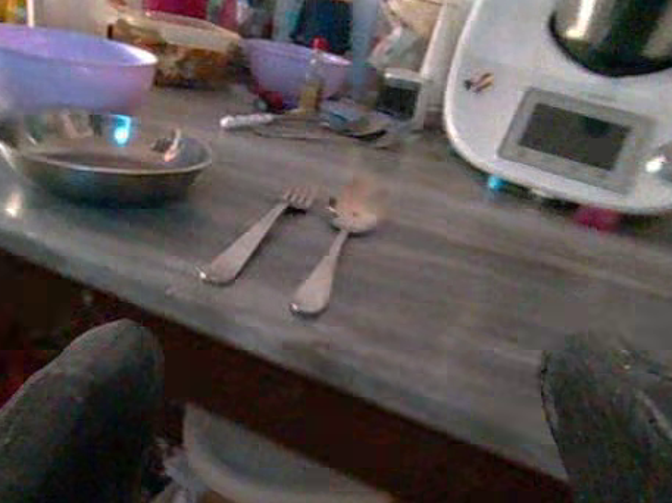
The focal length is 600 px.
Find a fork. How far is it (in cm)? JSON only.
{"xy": [222, 271], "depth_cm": 31.0}
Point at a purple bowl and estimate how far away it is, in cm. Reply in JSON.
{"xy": [30, 68], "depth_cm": 40.4}
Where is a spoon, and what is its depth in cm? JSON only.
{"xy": [353, 222], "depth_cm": 40.6}
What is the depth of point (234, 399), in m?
0.321
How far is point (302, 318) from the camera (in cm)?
28.9
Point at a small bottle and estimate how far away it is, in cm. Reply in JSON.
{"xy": [311, 91], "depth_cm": 69.9}
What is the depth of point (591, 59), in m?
0.580
